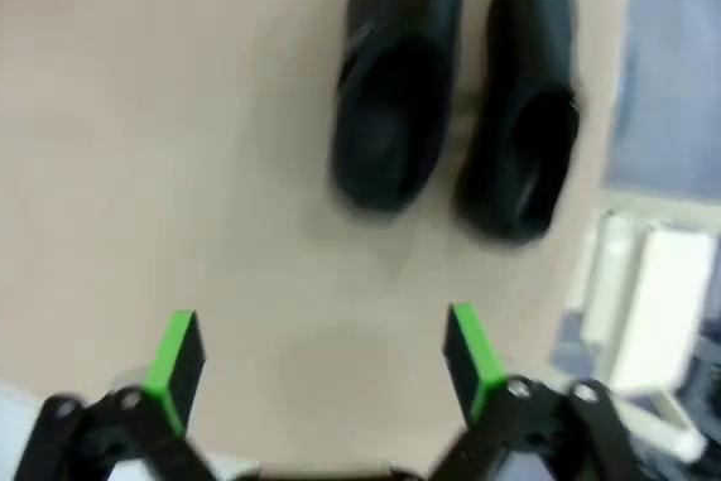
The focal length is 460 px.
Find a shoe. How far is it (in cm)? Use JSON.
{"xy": [405, 1], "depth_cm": 30.3}
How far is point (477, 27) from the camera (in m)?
0.372
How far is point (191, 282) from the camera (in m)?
0.392
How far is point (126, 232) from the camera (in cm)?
38.6
